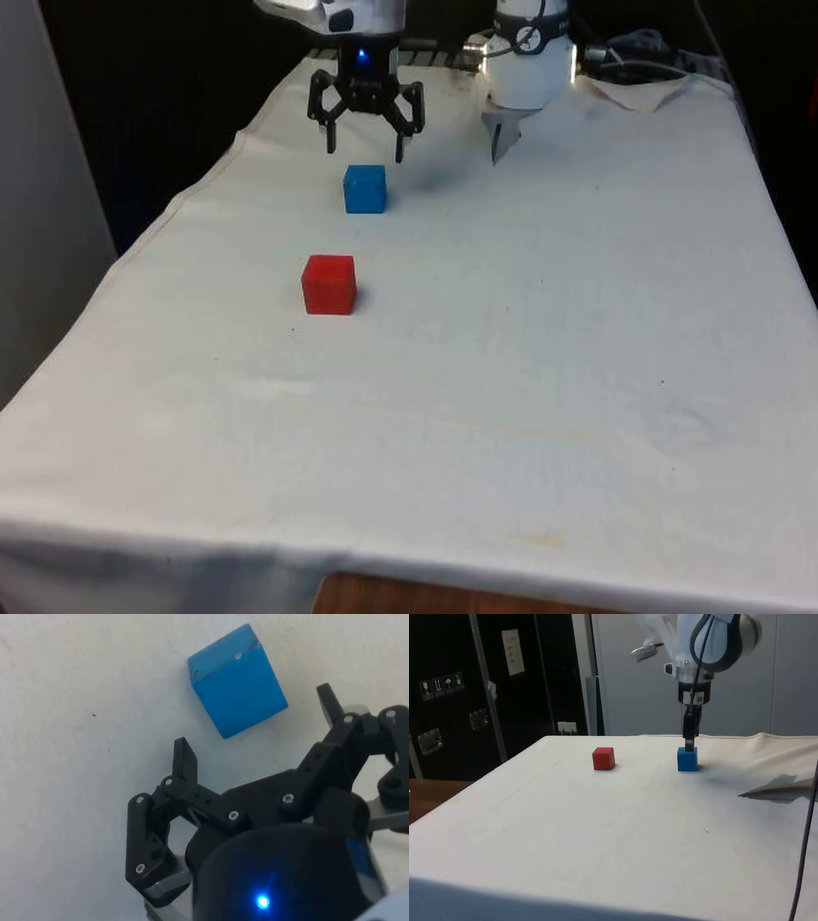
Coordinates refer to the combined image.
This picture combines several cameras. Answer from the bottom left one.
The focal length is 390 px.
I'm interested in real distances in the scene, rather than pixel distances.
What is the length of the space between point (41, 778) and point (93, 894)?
0.157 meters

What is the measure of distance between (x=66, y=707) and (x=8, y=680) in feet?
0.142

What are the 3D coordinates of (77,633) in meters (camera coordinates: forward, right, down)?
(0.271, -0.089, -0.098)

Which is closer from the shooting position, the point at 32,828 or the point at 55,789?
the point at 55,789

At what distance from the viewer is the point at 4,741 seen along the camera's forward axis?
1.031ft

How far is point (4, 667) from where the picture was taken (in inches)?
11.05

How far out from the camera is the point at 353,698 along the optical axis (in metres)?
0.318

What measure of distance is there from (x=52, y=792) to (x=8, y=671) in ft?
0.365

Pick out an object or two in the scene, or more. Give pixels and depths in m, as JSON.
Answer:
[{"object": "blue cube", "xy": [238, 680], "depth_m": 0.248}]

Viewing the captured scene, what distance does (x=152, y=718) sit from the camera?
0.313 m

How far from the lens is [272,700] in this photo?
25.8cm

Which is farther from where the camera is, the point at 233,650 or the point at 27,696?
the point at 27,696

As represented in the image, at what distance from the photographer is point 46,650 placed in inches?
10.87

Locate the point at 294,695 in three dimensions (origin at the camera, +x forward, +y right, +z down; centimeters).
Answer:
(31.2, 7.1, -6.3)

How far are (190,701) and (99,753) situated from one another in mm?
89

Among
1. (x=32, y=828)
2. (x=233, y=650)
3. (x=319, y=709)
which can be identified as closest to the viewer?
(x=233, y=650)

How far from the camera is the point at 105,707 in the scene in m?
0.304

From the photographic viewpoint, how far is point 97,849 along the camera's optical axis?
390 mm
